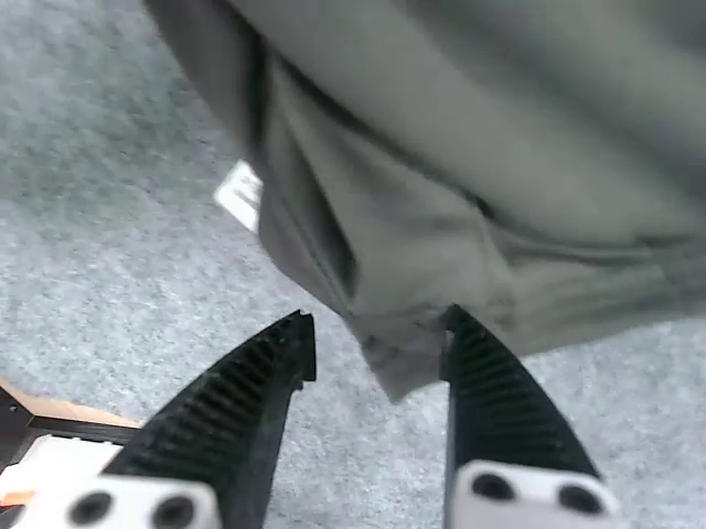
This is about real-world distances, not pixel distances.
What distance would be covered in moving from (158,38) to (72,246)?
0.081 m

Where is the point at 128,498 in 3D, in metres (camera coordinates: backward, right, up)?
(-0.073, -0.032, -0.035)

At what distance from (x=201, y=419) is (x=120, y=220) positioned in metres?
0.098

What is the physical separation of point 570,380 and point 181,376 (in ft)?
0.508

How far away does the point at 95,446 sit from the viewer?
0.770ft

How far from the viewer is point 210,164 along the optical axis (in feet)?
0.500

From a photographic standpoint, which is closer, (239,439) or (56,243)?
(239,439)

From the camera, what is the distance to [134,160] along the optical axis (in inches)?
6.06

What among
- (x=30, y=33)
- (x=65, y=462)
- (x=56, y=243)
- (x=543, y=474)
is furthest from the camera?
(x=65, y=462)

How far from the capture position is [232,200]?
159 millimetres

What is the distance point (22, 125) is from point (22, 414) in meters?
0.147

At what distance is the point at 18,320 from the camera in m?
0.196

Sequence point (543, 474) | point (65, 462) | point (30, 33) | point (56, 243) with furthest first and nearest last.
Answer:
point (65, 462) → point (56, 243) → point (30, 33) → point (543, 474)

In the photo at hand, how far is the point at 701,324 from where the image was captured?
171 mm

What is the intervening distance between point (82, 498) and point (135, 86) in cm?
10.9

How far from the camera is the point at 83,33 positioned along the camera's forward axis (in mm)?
134

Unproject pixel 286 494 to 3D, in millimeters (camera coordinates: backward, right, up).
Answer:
(-252, -30, -119)

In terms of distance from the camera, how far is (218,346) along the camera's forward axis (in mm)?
197

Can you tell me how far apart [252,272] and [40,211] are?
0.072 meters

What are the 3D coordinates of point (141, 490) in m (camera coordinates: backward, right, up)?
(-0.075, -0.030, -0.035)

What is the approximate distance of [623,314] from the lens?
0.539 ft

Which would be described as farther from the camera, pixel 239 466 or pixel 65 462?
pixel 65 462
